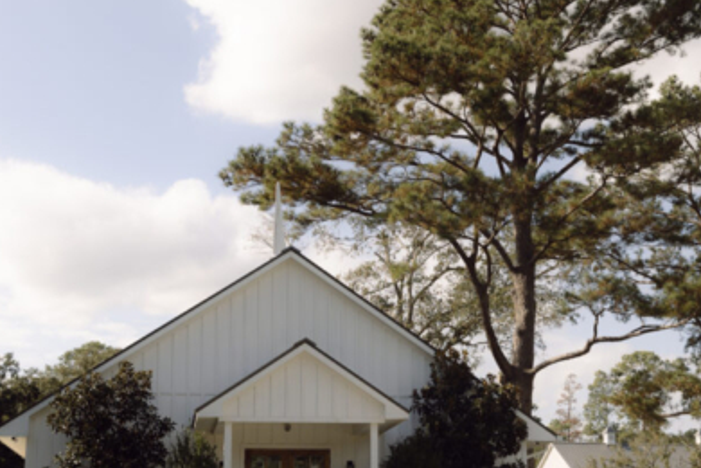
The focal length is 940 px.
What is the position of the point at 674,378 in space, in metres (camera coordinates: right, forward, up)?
(9.22, 26.18, -4.11)

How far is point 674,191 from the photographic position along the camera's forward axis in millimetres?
24253

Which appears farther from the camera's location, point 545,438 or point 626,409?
point 626,409

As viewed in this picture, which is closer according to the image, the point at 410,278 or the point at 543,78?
the point at 543,78

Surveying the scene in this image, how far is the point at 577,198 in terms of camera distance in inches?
928

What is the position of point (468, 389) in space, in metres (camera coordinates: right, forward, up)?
(2.42, 19.16, -3.20)

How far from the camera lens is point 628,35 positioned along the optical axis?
76.1ft

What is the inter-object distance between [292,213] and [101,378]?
9555mm

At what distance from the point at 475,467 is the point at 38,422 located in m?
8.59

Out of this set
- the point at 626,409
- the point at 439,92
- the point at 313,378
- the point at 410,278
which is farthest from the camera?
the point at 410,278

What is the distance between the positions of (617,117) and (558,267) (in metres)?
9.64

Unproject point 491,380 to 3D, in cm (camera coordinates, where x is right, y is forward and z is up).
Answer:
(289, 1908, -300)

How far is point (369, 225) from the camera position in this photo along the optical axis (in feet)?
90.5

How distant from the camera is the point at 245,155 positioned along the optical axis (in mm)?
25515

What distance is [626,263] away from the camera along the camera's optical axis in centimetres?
2571

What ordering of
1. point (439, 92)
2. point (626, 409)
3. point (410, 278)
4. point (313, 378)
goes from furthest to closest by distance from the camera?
point (410, 278) → point (626, 409) → point (439, 92) → point (313, 378)

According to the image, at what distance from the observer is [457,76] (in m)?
21.5

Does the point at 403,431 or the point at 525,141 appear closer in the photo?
the point at 403,431

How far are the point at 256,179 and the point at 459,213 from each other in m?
6.68

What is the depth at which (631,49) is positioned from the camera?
23111mm

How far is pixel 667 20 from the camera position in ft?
75.3

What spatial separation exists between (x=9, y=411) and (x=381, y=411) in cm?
2665

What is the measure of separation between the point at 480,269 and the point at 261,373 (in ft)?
61.0
